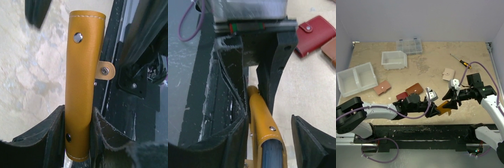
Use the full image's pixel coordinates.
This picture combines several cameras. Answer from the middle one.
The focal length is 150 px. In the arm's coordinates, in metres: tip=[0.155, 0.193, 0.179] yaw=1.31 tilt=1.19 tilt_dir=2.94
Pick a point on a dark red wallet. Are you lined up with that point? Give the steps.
Dark red wallet: pixel (315, 33)
Where the gripper would land if it went straight down: (270, 123)
Gap right in the picture ≈ 0.089 m
Gap up in the picture ≈ 0.239 m
Picture right, in the arm's axes = (cos(yaw), sin(yaw)) = (cos(1.31), sin(1.31)) = (0.258, 0.966)
Picture up, in the arm's axes = (-sin(yaw), cos(yaw)) = (-0.966, 0.258)
Move = gap right * picture right + gap up * picture up = 0.089 * (0.258, 0.966) + 0.239 * (-0.966, 0.258) = (-0.208, 0.148) m
Target = tip + move = (0.155, 0.193) + (-0.208, 0.148) = (-0.053, 0.341) m
Distance to move = sqrt((-0.208)^2 + 0.148^2) = 0.255 m
Lined up (within 0.02 m)? 0.255 >= 0.02, so no
